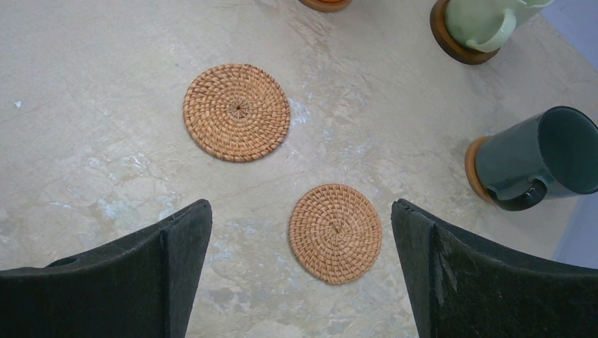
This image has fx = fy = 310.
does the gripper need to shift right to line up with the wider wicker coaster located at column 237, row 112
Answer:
no
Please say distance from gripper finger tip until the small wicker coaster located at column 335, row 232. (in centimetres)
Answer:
~16.7 centimetres
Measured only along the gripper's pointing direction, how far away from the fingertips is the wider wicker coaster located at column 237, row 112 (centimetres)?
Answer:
~16.1 centimetres
